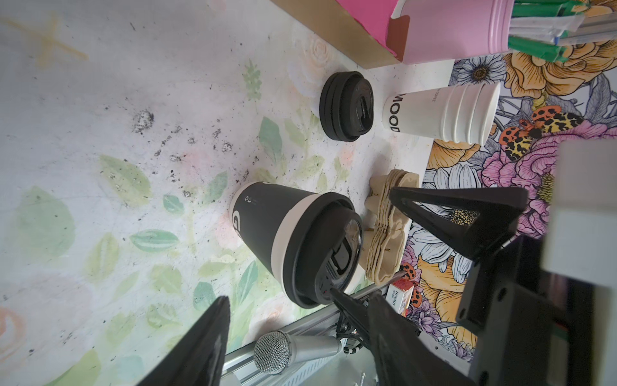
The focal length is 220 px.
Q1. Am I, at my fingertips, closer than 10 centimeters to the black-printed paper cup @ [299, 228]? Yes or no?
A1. Yes.

